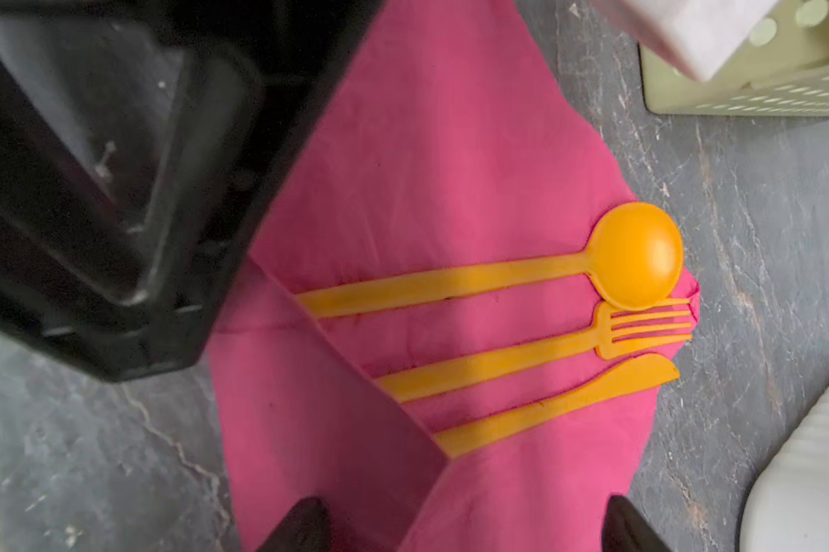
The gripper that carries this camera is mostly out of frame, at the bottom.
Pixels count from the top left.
Question: The gripper needs to line up with the fork @ [619, 333]; what side-to-side move does that take (mm)? Roughly is fine.
Answer: right by 66

Question: 60 mm forward along the gripper axis — would that still leave it short of the fork @ [619, 333]?
Answer: Yes

